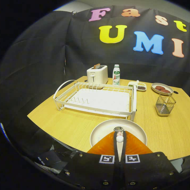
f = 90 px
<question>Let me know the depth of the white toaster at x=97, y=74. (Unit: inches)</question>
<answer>23.4 in</answer>
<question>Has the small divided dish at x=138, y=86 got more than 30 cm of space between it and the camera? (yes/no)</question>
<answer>yes</answer>
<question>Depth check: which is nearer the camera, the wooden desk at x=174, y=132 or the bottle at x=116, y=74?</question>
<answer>the wooden desk</answer>
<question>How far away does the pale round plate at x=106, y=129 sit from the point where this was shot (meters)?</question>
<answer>0.307 m</answer>
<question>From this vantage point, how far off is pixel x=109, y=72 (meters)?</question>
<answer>0.939 m</answer>
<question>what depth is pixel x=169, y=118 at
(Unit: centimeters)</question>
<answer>28.6 cm</answer>
